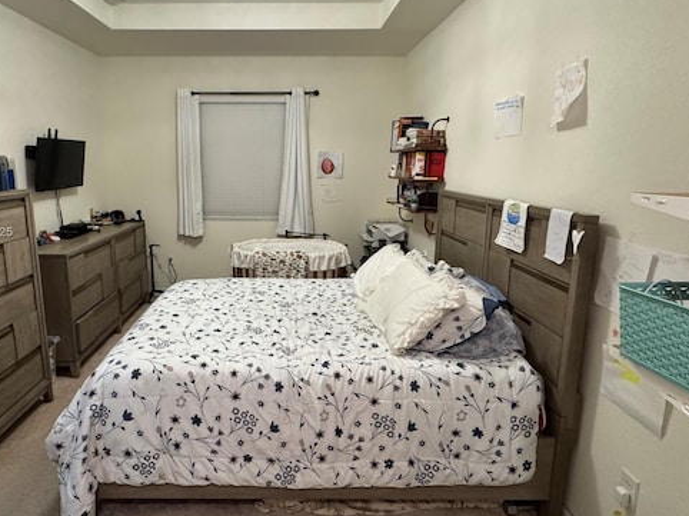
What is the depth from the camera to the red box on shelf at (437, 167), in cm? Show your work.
Opposite edges: (438, 150), (438, 180)
True size parallel to the image plane ≈ 21.3 cm
Size in the image = 180 - 150 = 30 px
Focal length ≈ 410 px
Depth = focal length × true size / size in the image = 410 × 21.3 / 30 = 291.1 cm
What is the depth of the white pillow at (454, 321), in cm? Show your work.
Opposite edges: (475, 287), (427, 352)
True size parallel to the image plane ≈ 34.1 cm
Size in the image = √((475 - 427)² + (352 - 287)²) = 81 px
Depth = focal length × true size / size in the image = 410 × 34.1 / 81 = 172.6 cm
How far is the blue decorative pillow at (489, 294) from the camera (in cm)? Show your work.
Opposite edges: (467, 274), (491, 317)
True size parallel to the image plane ≈ 23.0 cm
Size in the image = √((491 - 467)² + (317 - 274)²) = 49 px
Depth = focal length × true size / size in the image = 410 × 23.0 / 49 = 192.4 cm
